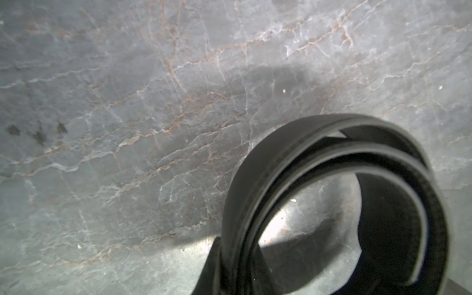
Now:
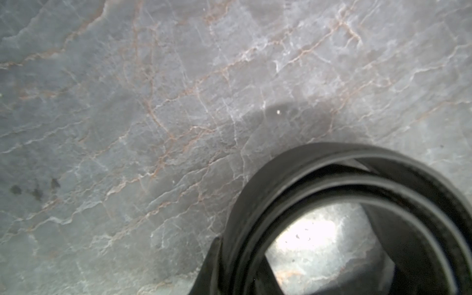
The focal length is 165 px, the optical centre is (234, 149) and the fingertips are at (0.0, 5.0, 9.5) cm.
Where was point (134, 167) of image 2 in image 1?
[149, 122]
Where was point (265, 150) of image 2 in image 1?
[270, 122]
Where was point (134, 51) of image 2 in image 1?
[160, 8]
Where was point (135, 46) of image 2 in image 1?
[162, 3]
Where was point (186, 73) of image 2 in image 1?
[209, 40]
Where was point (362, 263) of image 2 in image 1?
[332, 223]
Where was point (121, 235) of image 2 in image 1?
[130, 187]
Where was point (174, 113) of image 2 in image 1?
[194, 77]
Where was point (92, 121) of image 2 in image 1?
[110, 70]
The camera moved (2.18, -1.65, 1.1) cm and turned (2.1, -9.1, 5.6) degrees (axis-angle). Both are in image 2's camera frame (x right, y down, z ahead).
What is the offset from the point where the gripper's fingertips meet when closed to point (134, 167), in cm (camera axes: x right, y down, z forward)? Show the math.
Same point in image 1: (149, 122)
Lens distortion: small
Corrected for the turn = (149, 122) rotated by (-2.1, 9.1, -5.6) degrees = (178, 136)
Shift in x = 178 − 134 = 44 px
Pixels from centre = 178 − 234 = -56 px
Depth = (focal length × move right − pixels from centre × move ahead) / shift = (165 × 2.18 − (-56) × 1.1) / 44 = (359.7 − (-61.6)) / 44 = 421.3 / 44 = 9.6 cm
Right of the camera = (x − centre x) × depth / focal length = (134 − 234) × 9.6 / 165 = -5.8 cm
Down from the camera = (y − centre y) × depth / focal length = (167 − 149) × 9.6 / 165 = 1.0 cm
Offset = (right, down, depth) − fingertips = (-5.8, 1.0, 9.6) − (0.0, 5.0, 9.5) = (-5.8, -4.0, 0.1) cm
If I closed now, would that point be between the fingertips? no
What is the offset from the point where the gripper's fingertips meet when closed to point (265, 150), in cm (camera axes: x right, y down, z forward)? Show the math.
Same point in image 1: (270, 122)
Lens distortion: small
Corrected for the turn = (270, 122) rotated by (-2.1, 9.1, -5.6) degrees = (296, 122)
Shift in x = 296 − 265 = 31 px
Pixels from centre = 296 − 234 = 62 px
Depth = (focal length × move right − pixels from centre × move ahead) / shift = (165 × 2.18 − 62 × 1.1) / 31 = (359.7 − 68.2) / 31 = 291.5 / 31 = 9.4 cm
Right of the camera = (x − centre x) × depth / focal length = (265 − 234) × 9.4 / 165 = 1.8 cm
Down from the camera = (y − centre y) × depth / focal length = (150 − 149) × 9.4 / 165 = 0.1 cm
Offset = (right, down, depth) − fingertips = (1.8, 0.1, 9.4) − (0.0, 5.0, 9.5) = (1.8, -4.9, -0.1) cm
If I closed now, would that point be between the fingertips? no
